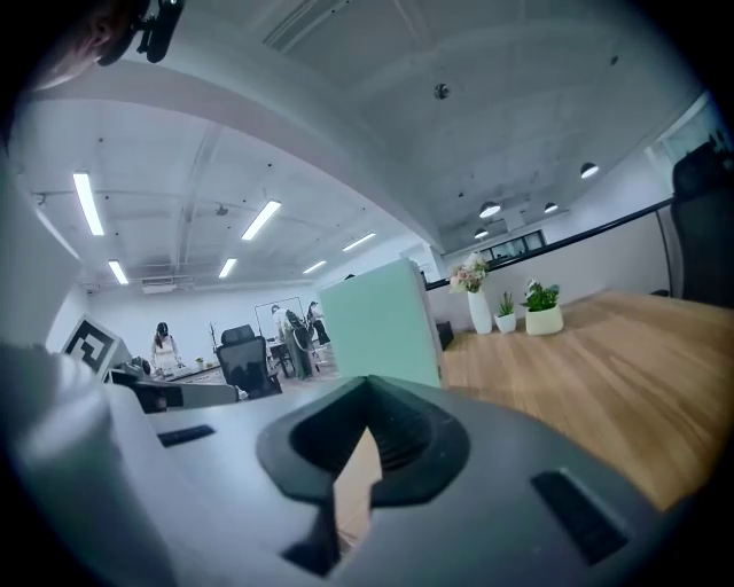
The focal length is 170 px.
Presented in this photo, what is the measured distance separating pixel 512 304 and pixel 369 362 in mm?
562

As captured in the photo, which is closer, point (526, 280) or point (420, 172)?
point (526, 280)

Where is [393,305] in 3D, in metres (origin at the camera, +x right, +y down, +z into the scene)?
(0.052, 0.030, 0.329)

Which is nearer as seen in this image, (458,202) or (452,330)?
(452,330)

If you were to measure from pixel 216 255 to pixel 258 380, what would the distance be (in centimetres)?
429.8

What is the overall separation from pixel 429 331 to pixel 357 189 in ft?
5.701

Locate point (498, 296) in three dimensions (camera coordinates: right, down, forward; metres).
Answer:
(0.566, 0.028, 0.640)

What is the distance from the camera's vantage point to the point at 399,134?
86.22 inches

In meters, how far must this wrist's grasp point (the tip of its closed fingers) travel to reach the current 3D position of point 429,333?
0.237

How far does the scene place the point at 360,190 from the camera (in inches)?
65.37

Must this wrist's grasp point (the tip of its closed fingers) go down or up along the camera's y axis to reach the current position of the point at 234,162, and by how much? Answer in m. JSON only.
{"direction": "up", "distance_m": 2.031}

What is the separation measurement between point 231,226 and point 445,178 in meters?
4.959

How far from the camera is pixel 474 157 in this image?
107.63 inches

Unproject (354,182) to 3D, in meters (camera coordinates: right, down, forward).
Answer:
(-0.116, -1.038, 1.514)

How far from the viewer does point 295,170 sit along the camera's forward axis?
251.7cm

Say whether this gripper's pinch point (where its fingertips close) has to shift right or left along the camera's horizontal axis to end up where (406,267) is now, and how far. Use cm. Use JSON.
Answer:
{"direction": "right", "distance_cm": 8.1}

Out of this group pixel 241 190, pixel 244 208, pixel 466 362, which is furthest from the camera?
pixel 244 208

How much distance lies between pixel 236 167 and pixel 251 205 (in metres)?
0.952

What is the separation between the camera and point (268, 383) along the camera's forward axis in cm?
140.4

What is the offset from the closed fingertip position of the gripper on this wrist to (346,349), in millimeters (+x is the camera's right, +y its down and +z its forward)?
(-40, 85, 281)

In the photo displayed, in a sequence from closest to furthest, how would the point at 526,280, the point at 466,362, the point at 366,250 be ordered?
the point at 466,362 → the point at 526,280 → the point at 366,250

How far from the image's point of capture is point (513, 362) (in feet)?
1.127

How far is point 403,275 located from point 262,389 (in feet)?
5.867

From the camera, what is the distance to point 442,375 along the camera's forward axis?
315 mm

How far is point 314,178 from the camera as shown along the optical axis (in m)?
2.807

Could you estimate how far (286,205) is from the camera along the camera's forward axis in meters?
3.243

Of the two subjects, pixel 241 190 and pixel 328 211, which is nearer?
pixel 241 190
